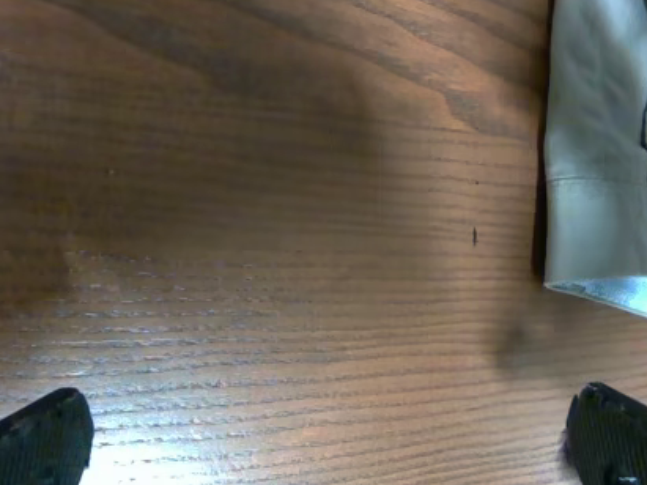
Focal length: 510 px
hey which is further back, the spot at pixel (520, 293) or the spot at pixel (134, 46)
the spot at pixel (520, 293)
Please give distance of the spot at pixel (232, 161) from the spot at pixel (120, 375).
0.063 m
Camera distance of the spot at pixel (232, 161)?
0.140 m
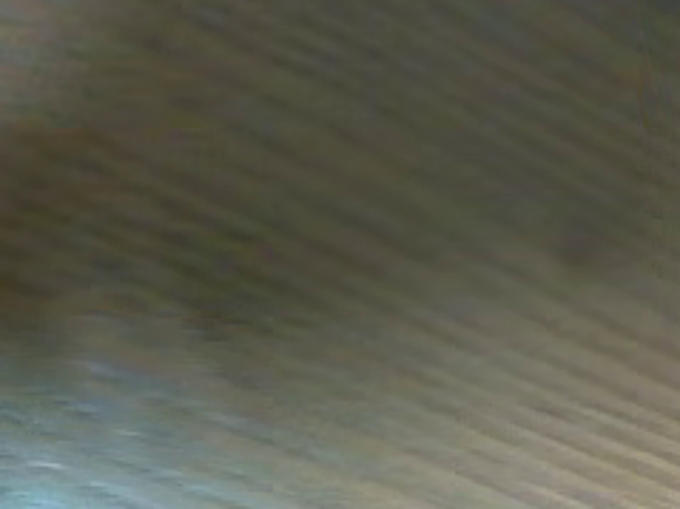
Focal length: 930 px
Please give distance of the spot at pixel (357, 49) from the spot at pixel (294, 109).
0.011 m
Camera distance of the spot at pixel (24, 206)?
0.109 m
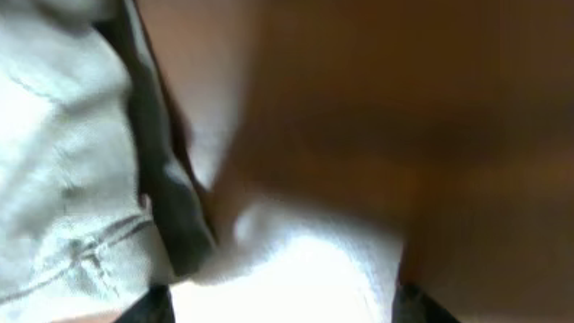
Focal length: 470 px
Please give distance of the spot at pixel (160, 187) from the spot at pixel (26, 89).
0.032 m
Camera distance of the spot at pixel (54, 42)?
0.083 m
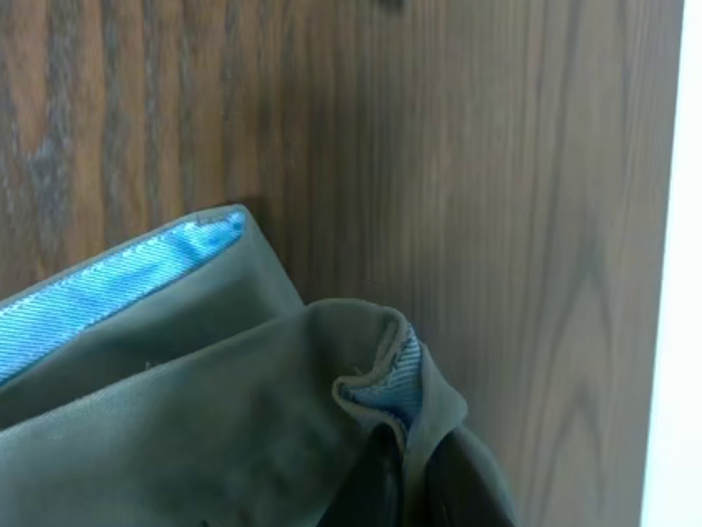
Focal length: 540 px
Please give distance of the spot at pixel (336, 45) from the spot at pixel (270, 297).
0.087 m
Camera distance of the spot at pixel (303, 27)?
0.175 m
